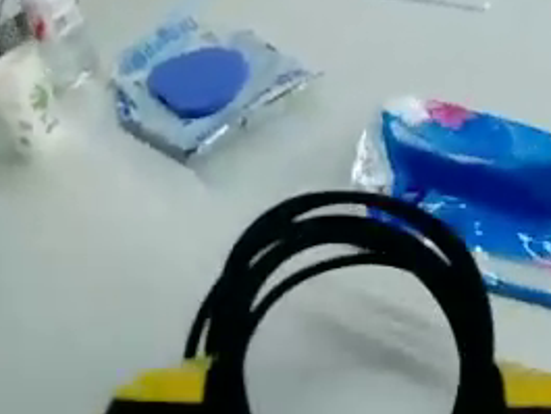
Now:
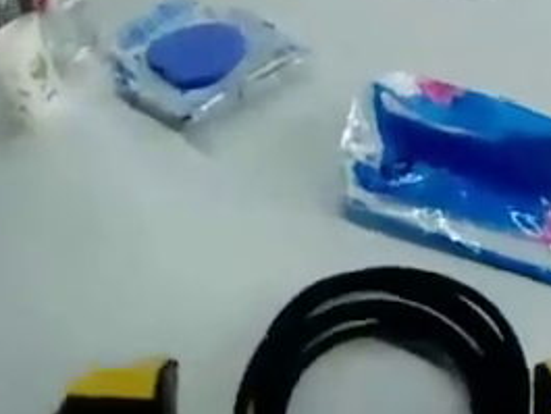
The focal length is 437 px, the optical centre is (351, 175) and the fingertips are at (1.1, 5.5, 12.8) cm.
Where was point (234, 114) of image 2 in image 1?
[239, 144]
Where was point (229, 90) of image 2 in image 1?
[233, 121]
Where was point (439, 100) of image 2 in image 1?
[449, 125]
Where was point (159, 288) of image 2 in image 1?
[171, 327]
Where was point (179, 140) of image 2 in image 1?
[185, 173]
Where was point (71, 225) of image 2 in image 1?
[79, 264]
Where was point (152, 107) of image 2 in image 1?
[156, 138]
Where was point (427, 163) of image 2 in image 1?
[439, 192]
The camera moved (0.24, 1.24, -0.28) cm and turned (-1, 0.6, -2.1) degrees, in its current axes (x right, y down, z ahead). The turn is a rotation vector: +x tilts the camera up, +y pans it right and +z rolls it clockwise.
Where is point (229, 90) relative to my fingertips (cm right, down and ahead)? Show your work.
Same point in image 1: (233, 121)
Lens distortion: too large to triangulate
Estimated depth: about 26.8 cm
Right of the camera: about -7.8 cm
Down from the camera: about -5.4 cm
From the fingertips = (right, down, depth) - fingertips = (-7.8, -5.4, 26.8) - (1.1, 5.5, 12.8) = (-8.9, -10.9, 14.0) cm
If I closed now, would that point be between the fingertips? no
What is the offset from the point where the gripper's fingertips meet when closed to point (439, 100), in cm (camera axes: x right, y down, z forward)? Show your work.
Same point in image 1: (449, 125)
Lens distortion: small
With the camera's turn undone = (449, 125) rotated by (1, -0.6, 2.1) degrees = (446, 121)
Disparity in y = 121 - 100 = 21 px
Pixels from centre = 121 - 175 = -54 px
Depth = (focal length * move down - pixels from centre * move ahead) / disparity = (437 * 1.24 - (-54) * (-0.28)) / 21 = (541.88 - 15.12) / 21 = 526.76 / 21 = 25.1 cm
Right of the camera: about 5.2 cm
Down from the camera: about -4.4 cm
From the fingertips = (right, down, depth) - fingertips = (5.2, -4.4, 25.1) - (1.1, 5.5, 12.8) = (4.1, -9.9, 12.3) cm
If I closed now, would that point be between the fingertips? no
